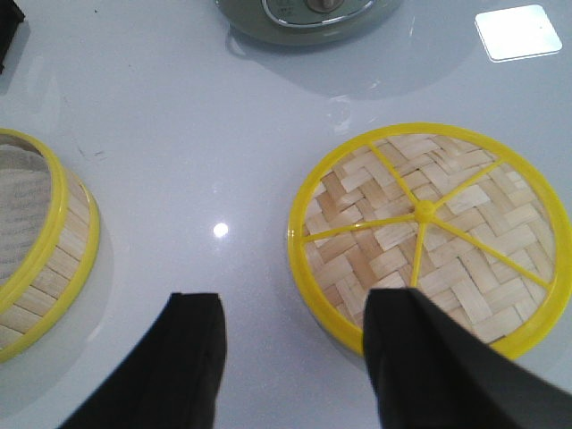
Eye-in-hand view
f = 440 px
What's the camera's distance to the point at (x=275, y=128)?
The camera is separated from the point at (x=275, y=128) by 46.4 cm.
between the point at (x=203, y=171) and the point at (x=336, y=225) which is further from camera
From the camera's viewpoint, the farther of the point at (x=203, y=171) and the point at (x=336, y=225) is the point at (x=203, y=171).
How much farther from the camera is the point at (x=455, y=113) than the point at (x=369, y=222)?
Measured from the camera, the point at (x=455, y=113) sits behind the point at (x=369, y=222) by 8.8 cm.
How far does the point at (x=63, y=392) lie from the point of view of this shot?
The point at (x=63, y=392) appears at a camera distance of 35.6 cm.
distance camera the point at (x=393, y=162)
The point at (x=393, y=162) lies at roughly 38.0 cm from the camera.
